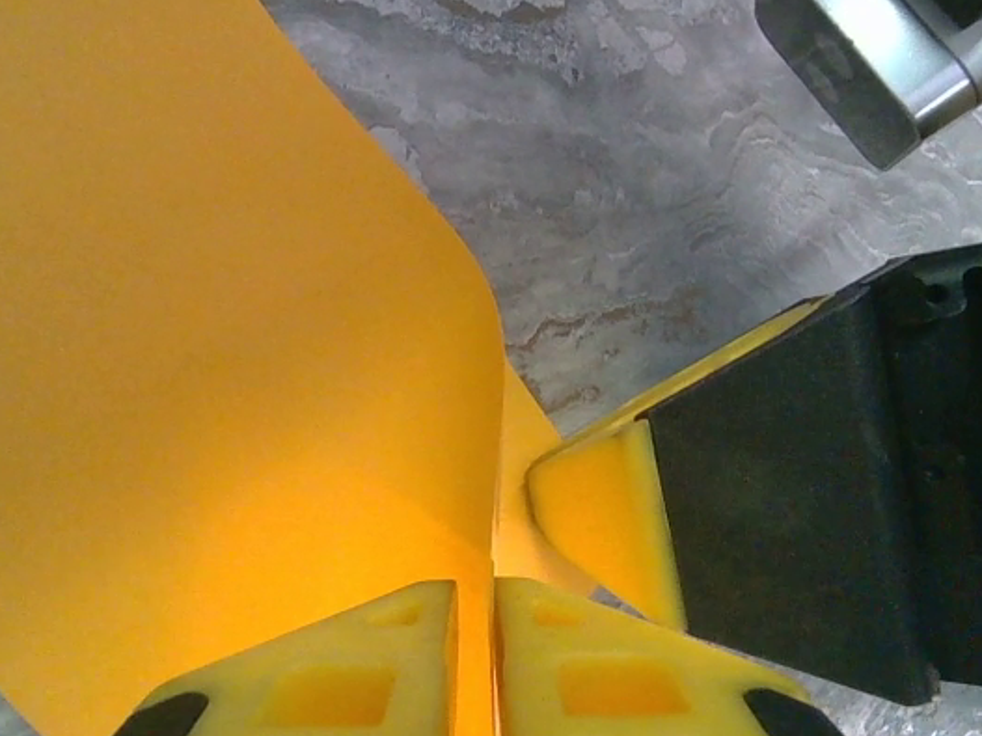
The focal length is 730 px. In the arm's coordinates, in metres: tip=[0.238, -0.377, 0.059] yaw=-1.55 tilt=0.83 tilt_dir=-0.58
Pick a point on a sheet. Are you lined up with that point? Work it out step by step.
Sheet: pixel (136, 325)
Going straight down, the gripper lands at: (349, 587)
Offset right in the image ≈ -0.038 m
Offset up in the image ≈ 0.042 m
Image right, in the arm's axes = (cos(yaw), sin(yaw)) = (cos(-1.55), sin(-1.55)) = (0.021, -1.000)
Image up, in the arm's axes = (-sin(yaw), cos(yaw)) = (1.000, 0.021)
Move = offset right × image right + offset up × image up = -0.038 × (0.021, -1.000) + 0.042 × (1.000, 0.021) = (0.041, 0.039) m
Target = tip + move = (0.238, -0.377) + (0.041, 0.039) = (0.279, -0.338) m
Length of the move = √(0.041² + 0.039²) = 0.057 m
Lined up (within 0.02 m)? 0.057 ≥ 0.02, so no
